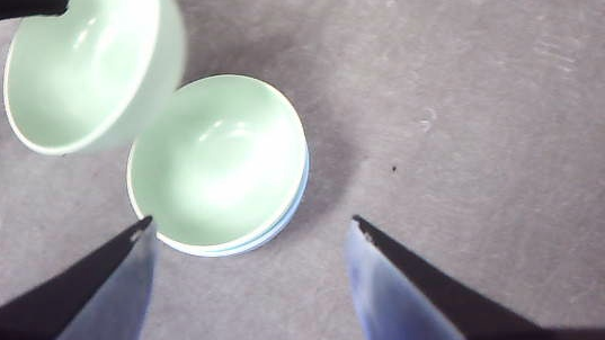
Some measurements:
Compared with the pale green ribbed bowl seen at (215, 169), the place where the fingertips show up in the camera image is lower.
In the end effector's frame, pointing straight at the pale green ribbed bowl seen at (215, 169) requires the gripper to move down.
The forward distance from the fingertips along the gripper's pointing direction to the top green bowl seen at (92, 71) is 0.285 m.
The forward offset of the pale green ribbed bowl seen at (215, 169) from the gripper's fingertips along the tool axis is 0.272 m.
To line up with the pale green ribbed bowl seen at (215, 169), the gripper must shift left.
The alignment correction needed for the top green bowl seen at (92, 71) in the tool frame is 0.129 m to the left and 0.031 m down.
